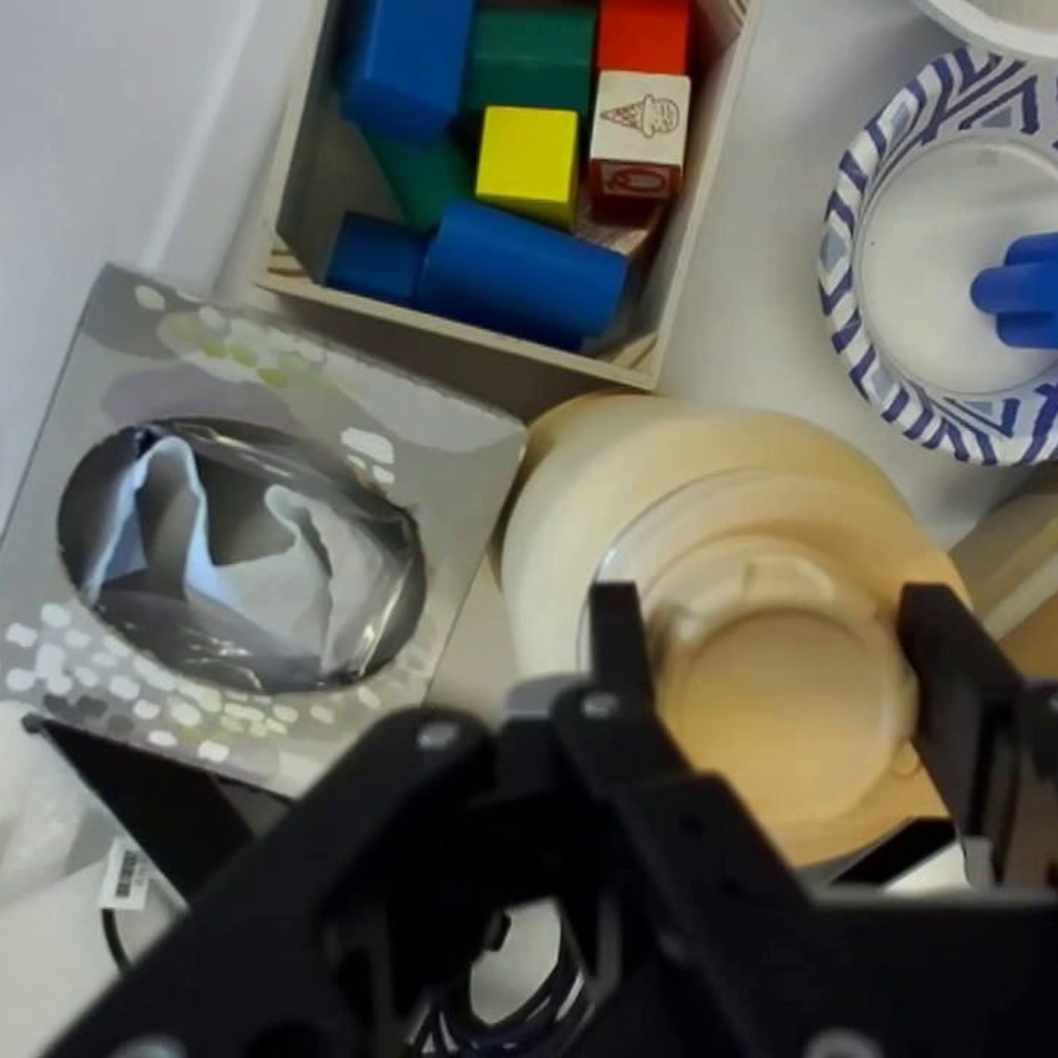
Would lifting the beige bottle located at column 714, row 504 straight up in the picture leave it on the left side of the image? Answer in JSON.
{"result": "no"}
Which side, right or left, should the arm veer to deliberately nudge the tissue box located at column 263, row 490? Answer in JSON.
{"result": "left"}
